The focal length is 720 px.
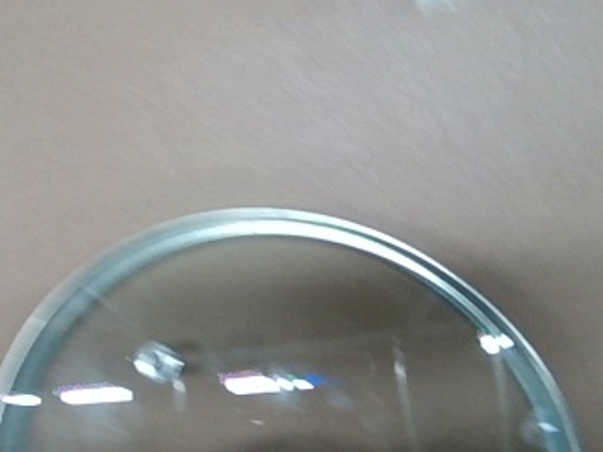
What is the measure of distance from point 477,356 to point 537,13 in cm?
9.0

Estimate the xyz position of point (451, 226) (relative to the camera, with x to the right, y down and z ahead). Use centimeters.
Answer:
(3.9, 0.0, 19.9)

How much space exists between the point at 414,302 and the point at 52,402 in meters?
0.112

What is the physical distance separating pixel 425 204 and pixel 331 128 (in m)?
0.033

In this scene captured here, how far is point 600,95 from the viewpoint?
0.193 metres

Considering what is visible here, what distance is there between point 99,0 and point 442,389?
5.76 inches

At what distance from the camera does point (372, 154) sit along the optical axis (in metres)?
0.199

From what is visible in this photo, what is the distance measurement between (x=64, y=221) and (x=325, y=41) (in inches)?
3.62

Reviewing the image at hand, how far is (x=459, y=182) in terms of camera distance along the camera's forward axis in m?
0.198

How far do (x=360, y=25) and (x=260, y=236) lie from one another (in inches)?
2.49

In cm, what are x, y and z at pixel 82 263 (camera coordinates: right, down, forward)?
(-6.6, 1.1, 20.9)

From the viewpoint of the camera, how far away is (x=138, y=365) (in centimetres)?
20.8

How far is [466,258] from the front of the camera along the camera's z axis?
199 millimetres

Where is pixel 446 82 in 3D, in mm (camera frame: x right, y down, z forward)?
(37, -38, 197)

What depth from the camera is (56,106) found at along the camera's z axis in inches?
8.15

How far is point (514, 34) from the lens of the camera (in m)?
0.194

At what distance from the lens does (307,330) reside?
0.666 feet

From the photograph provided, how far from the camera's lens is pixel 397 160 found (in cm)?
19.9
